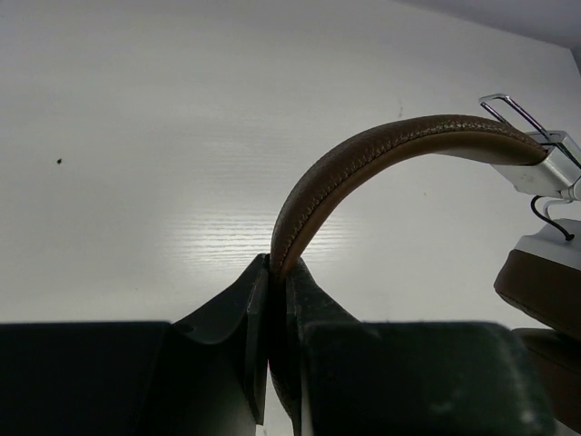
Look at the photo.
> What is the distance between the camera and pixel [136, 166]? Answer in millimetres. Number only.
306
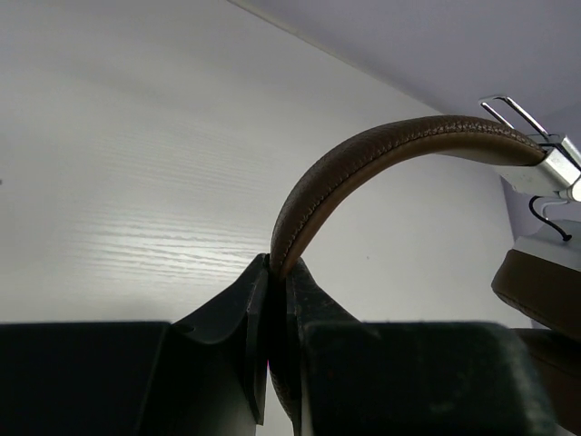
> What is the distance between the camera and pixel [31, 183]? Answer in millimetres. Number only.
260
